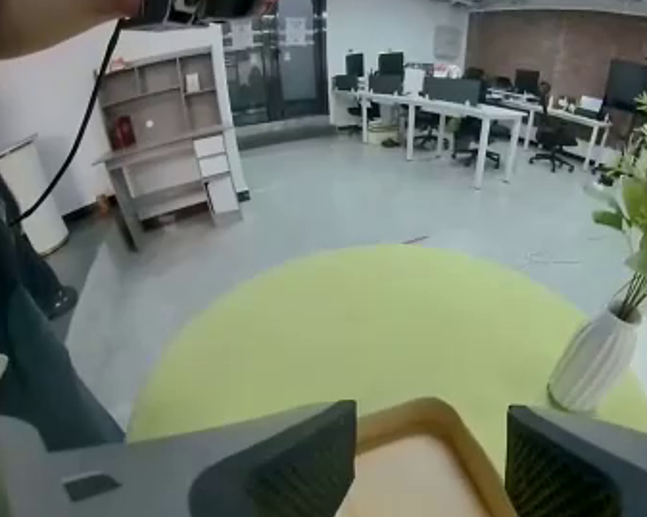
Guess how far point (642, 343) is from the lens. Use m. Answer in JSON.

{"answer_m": 0.42}

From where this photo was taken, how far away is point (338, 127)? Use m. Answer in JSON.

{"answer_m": 5.37}

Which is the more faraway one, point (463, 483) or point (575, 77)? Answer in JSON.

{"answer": "point (575, 77)"}

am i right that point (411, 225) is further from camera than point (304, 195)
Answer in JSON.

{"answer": false}

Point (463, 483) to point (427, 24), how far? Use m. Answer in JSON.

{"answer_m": 6.55}

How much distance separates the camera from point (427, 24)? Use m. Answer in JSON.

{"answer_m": 4.47}

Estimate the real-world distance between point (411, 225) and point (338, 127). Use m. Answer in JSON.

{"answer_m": 3.96}

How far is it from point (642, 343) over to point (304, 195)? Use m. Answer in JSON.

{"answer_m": 2.74}

